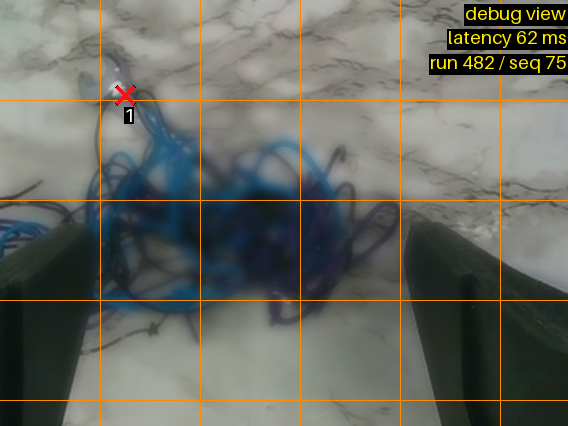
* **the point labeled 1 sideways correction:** Left 0.057 m
